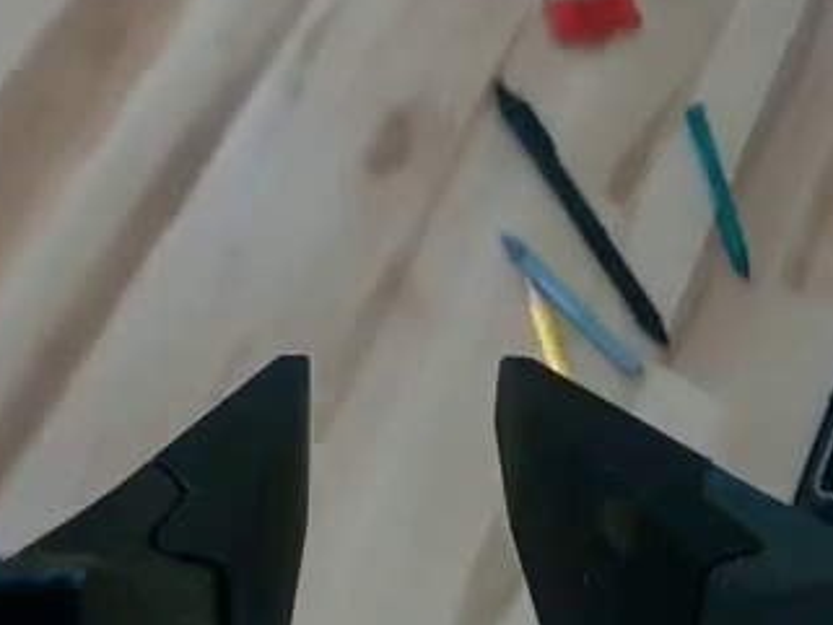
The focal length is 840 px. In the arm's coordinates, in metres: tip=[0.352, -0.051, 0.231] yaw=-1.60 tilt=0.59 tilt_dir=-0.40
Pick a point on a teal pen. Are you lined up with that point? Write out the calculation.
Teal pen: pixel (720, 190)
Going straight down, the gripper lands at: (228, 415)
Offset right in the picture ≈ 0.238 m
Offset up in the picture ≈ 0.107 m
Picture right, in the arm's axes = (cos(yaw), sin(yaw)) = (cos(-1.60), sin(-1.60)) = (-0.029, -1.000)
Picture up, in the arm's axes = (-sin(yaw), cos(yaw)) = (1.000, -0.029)
Move = offset right × picture right + offset up × picture up = 0.238 × (-0.029, -1.000) + 0.107 × (1.000, -0.029) = (0.100, -0.241) m
Target = tip + move = (0.352, -0.051) + (0.100, -0.241) = (0.452, -0.292) m
Distance to move = √(0.100² + (-0.241)²) = 0.261 m
Lined up (within 0.02 m)? 0.261 ≥ 0.02, so no
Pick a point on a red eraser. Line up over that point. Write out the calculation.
Red eraser: pixel (595, 14)
Going straight down, the gripper lands at: (228, 415)
Offset right in the picture ≈ 0.174 m
Offset up in the picture ≈ 0.192 m
Picture right, in the arm's axes = (cos(yaw), sin(yaw)) = (cos(-1.60), sin(-1.60)) = (-0.029, -1.000)
Picture up, in the arm's axes = (-sin(yaw), cos(yaw)) = (1.000, -0.029)
Move = offset right × picture right + offset up × picture up = 0.174 × (-0.029, -1.000) + 0.192 × (1.000, -0.029) = (0.187, -0.180) m
Target = tip + move = (0.352, -0.051) + (0.187, -0.180) = (0.539, -0.231) m
Distance to move = √(0.187² + (-0.180)²) = 0.260 m
Lined up before moving (within 0.02 m)? 0.260 ≥ 0.02, so no
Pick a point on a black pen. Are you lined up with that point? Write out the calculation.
Black pen: pixel (574, 208)
Going straight down, the gripper lands at: (228, 415)
Offset right in the picture ≈ 0.159 m
Offset up in the picture ≈ 0.095 m
Picture right, in the arm's axes = (cos(yaw), sin(yaw)) = (cos(-1.60), sin(-1.60)) = (-0.029, -1.000)
Picture up, in the arm's axes = (-sin(yaw), cos(yaw)) = (1.000, -0.029)
Move = offset right × picture right + offset up × picture up = 0.159 × (-0.029, -1.000) + 0.095 × (1.000, -0.029) = (0.090, -0.162) m
Target = tip + move = (0.352, -0.051) + (0.090, -0.162) = (0.442, -0.213) m
Distance to move = √(0.090² + (-0.162)²) = 0.185 m
Lined up (within 0.02 m)? 0.185 ≥ 0.02, so no
